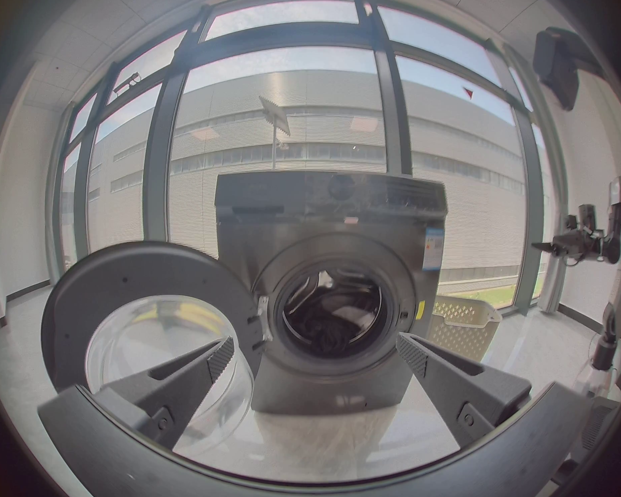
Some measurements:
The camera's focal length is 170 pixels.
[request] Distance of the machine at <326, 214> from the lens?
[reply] 386 millimetres
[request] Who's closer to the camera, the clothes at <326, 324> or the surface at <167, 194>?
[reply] the clothes at <326, 324>
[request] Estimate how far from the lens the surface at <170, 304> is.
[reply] 224 millimetres
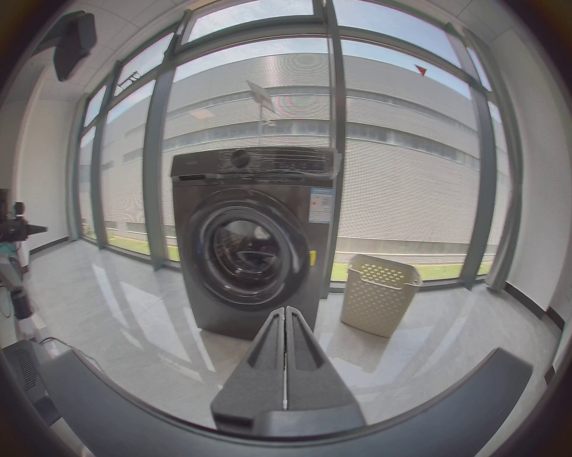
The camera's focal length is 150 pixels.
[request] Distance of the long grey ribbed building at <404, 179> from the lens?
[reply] 897 millimetres
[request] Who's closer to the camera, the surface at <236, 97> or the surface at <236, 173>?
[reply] the surface at <236, 173>
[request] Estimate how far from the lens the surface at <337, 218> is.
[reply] 879 millimetres
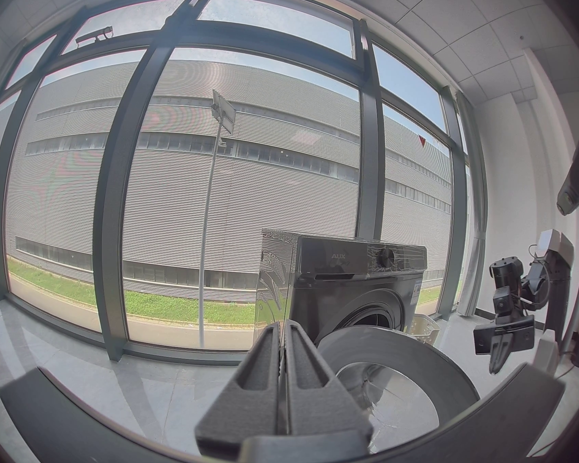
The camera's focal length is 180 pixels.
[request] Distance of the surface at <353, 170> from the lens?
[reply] 1173 millimetres
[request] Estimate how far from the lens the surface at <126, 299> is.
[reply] 745 millimetres
